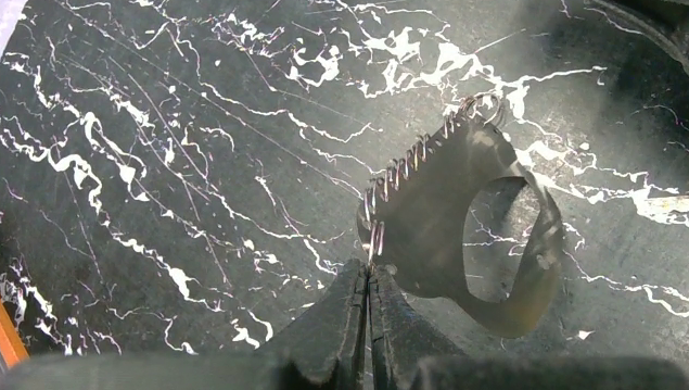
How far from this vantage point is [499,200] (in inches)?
10.20

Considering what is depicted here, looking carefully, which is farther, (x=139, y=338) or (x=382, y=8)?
(x=139, y=338)

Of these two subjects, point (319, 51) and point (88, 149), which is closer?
point (319, 51)

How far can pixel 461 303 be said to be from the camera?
0.259 metres

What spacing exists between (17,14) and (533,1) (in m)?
0.524

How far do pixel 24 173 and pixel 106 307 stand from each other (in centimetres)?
18.1

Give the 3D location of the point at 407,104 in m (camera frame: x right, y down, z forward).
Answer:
(0.040, -0.056, 0.294)

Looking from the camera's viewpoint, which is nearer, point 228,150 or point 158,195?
point 228,150

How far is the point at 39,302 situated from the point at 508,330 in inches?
16.05

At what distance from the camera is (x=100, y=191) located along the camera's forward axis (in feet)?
1.367

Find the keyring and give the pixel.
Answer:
(531, 280)

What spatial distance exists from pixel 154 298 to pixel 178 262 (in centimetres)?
3.6

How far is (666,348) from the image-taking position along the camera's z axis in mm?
211

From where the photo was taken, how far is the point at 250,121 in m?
0.351

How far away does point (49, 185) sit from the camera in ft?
1.478

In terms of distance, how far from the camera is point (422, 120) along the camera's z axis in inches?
11.34

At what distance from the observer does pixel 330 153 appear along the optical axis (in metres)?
0.315

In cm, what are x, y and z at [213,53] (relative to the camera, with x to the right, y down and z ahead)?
(-10.2, -11.0, 37.9)
